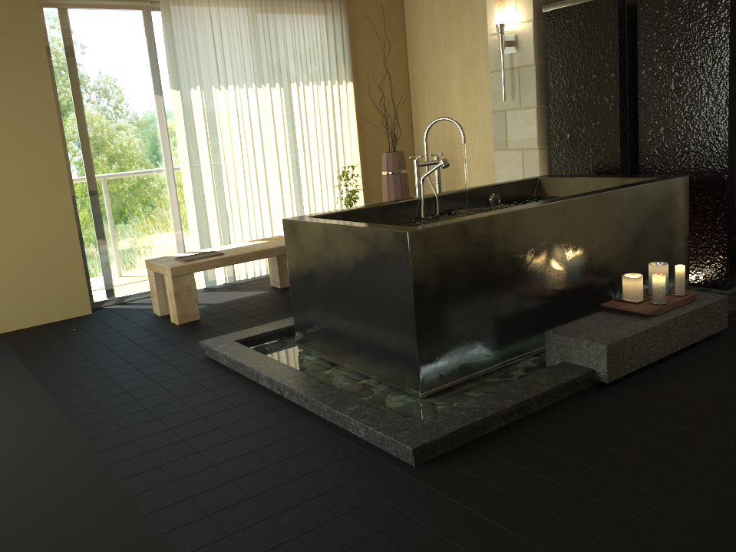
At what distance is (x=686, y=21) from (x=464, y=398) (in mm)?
2799

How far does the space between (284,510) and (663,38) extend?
368 cm

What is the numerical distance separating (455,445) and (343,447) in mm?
426

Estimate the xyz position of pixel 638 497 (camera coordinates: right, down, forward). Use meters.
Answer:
(0.83, 0.68, 2.09)

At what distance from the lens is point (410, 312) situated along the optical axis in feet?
9.42

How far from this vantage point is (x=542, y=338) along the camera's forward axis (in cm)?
336

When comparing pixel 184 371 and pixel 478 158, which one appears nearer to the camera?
pixel 184 371

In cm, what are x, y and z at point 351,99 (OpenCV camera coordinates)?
(-15, -163, 627)

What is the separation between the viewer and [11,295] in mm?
4831

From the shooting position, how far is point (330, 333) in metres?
3.45

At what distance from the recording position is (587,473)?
2.25m

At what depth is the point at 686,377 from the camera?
9.72 ft

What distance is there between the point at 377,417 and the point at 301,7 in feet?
14.3

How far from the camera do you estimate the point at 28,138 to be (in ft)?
15.7

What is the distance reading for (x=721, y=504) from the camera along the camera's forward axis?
2016 millimetres

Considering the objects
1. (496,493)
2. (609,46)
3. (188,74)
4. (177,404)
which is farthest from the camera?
(188,74)

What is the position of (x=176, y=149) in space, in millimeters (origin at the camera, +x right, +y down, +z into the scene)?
(-1577, -1045, 5603)

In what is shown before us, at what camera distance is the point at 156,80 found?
17.7 feet

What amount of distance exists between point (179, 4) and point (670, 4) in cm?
352

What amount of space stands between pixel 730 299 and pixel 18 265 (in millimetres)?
4614

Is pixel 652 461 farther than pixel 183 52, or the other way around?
pixel 183 52

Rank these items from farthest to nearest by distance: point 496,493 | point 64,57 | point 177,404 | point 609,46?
point 64,57, point 609,46, point 177,404, point 496,493

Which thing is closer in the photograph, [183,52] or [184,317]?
[184,317]
